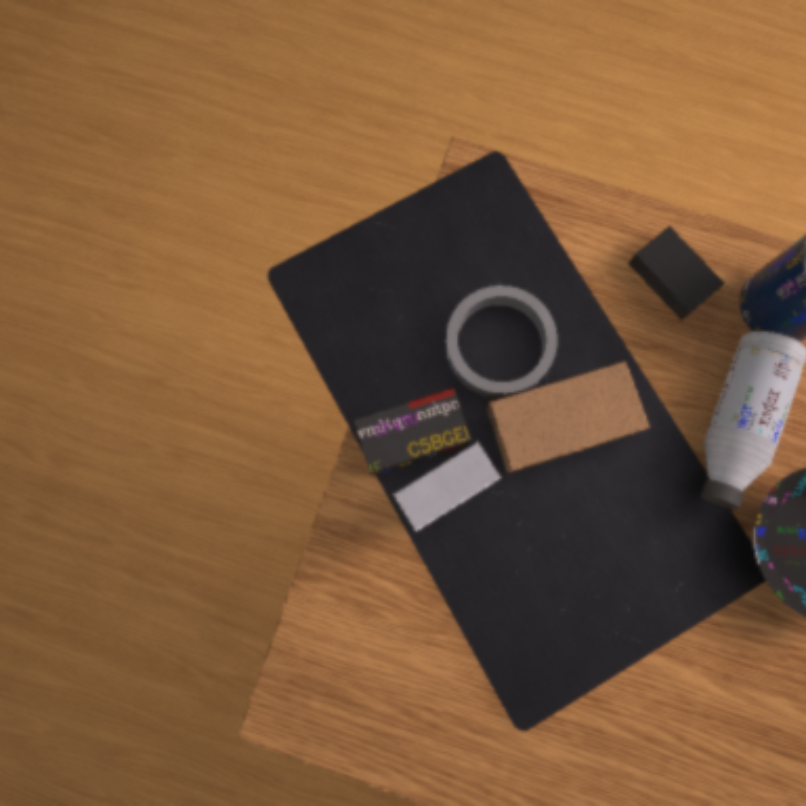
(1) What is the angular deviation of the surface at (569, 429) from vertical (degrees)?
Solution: 90°.
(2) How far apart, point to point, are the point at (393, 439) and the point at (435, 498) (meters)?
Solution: 0.104 meters.
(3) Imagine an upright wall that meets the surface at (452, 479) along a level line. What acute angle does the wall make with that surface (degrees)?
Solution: 90°.
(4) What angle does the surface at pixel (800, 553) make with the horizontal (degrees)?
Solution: 0°.
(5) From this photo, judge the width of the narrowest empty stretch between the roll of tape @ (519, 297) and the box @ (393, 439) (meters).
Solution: 0.014 meters.
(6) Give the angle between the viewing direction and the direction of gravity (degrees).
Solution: 10°.
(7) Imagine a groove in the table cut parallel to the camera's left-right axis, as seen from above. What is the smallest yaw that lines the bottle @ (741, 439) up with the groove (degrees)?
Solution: 66°.
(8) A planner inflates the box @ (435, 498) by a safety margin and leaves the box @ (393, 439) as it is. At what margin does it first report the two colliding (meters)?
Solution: 0.010 meters.
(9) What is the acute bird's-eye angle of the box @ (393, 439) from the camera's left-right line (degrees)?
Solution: 17°.
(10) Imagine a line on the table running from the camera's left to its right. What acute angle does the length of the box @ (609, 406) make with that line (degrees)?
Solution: 16°.
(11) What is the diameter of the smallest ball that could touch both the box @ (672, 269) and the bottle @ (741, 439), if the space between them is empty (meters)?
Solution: 0.043 meters.
